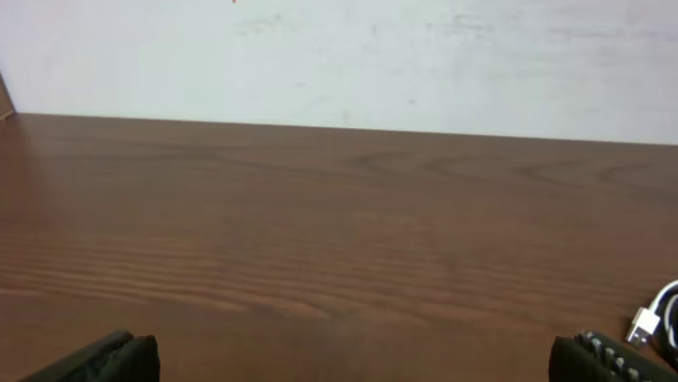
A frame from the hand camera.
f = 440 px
The camera is separated from the spot at (11,319) by 12.6 in.
The estimated depth of the spot at (157,87) from the camera is 24.4 in.
The actual distance between the pale wall seen at (463,39) and the spot at (526,377) is close to 16.2 in.
Of the pale wall seen at (463,39) and the spot at (526,377), the one in front from the camera's view is the spot at (526,377).
Looking through the camera, the spot at (403,189) is about 18.7 in away.
Along the camera's viewing axis, the spot at (677,354) is 10.7 in out.
Seen from the camera, the spot at (333,219) lies at a depth of 16.8 in.
The spot at (419,18) sits 21.1 in from the camera.
